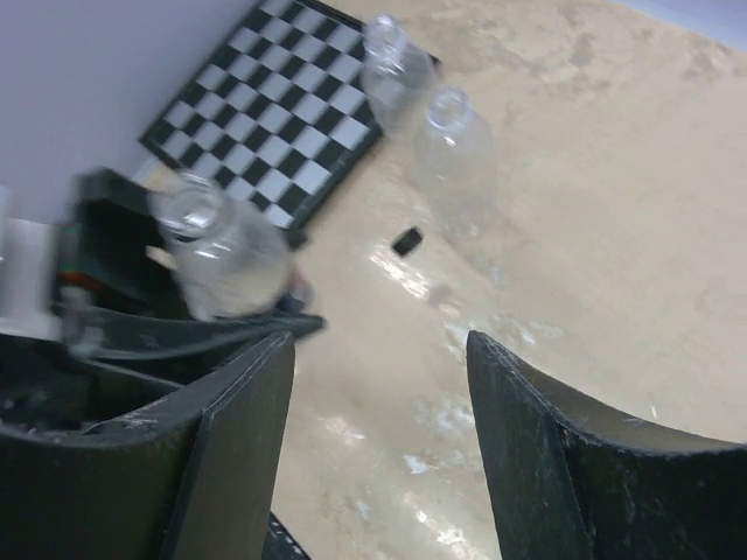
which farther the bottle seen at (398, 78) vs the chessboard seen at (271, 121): chessboard
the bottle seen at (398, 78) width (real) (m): 0.065
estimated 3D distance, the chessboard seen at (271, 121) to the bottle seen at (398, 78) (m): 0.268
